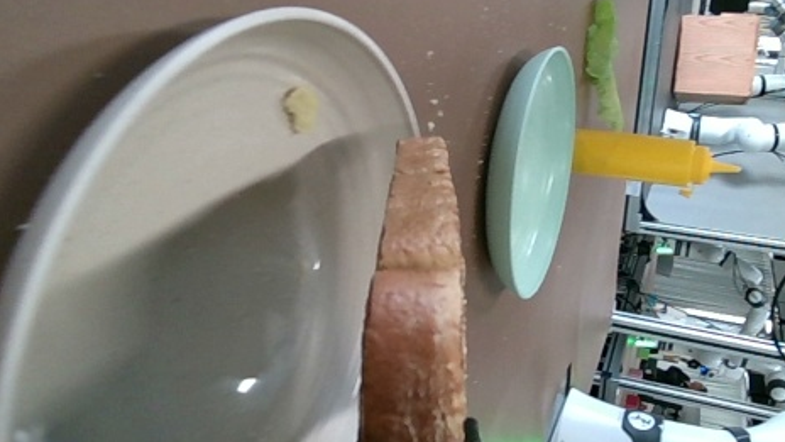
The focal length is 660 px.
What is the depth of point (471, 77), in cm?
40.6
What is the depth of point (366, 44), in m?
0.238
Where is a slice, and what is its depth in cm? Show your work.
Pixel: (418, 302)
Opposite edges: (362, 370), (466, 370)
Size in the image = 466 − 362 = 104 px
Actual size ≈ 1.9 cm
Distance = focal length × actual size / size in the image = 660 × 1.9 / 104 = 12.1 cm
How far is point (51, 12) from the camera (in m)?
0.143
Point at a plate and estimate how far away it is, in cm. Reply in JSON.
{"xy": [134, 302], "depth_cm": 16.6}
